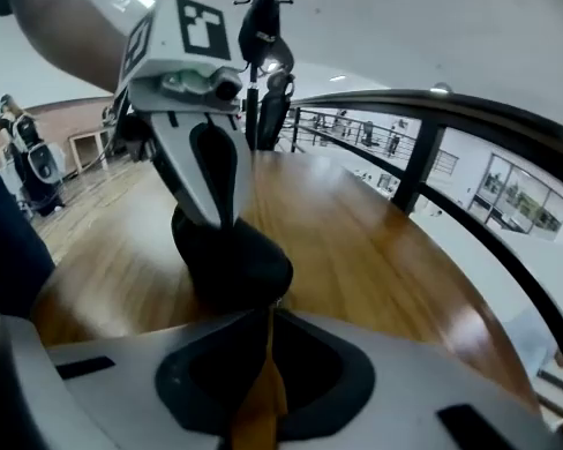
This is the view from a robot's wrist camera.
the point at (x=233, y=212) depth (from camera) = 141mm.
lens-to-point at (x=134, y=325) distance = 114mm.
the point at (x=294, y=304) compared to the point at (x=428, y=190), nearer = The point at (x=294, y=304).
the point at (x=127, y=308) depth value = 125mm.
